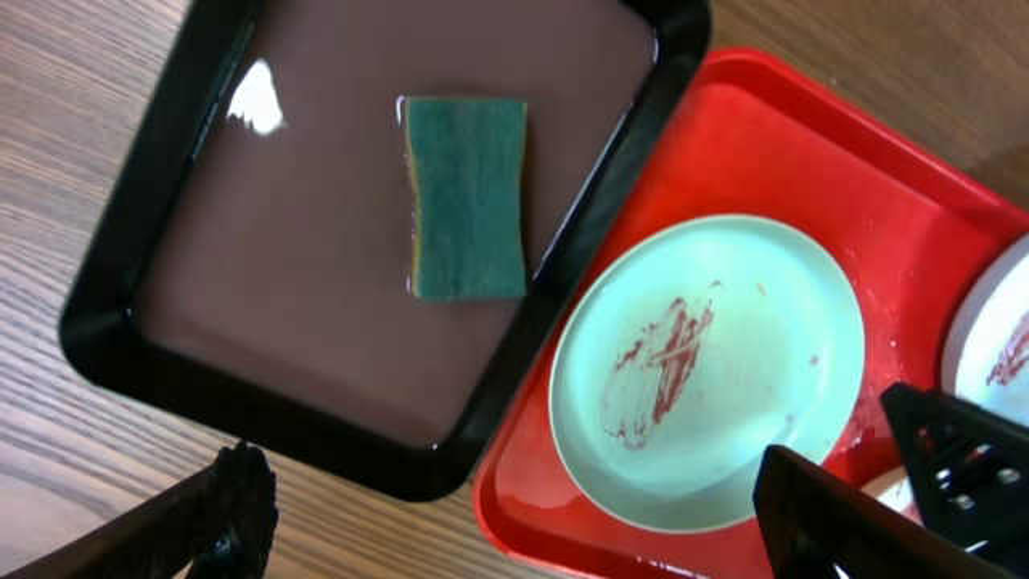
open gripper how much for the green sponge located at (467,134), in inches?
The green sponge located at (467,134): about 1.8 inches.
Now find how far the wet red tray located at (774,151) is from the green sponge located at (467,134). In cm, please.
The distance is about 16.8 centimeters.
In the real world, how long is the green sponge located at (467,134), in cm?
around 8.8 centimeters
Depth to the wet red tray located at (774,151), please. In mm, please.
It's 278 millimeters away.
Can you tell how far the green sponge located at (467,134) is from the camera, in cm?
Its depth is about 22.8 centimeters.
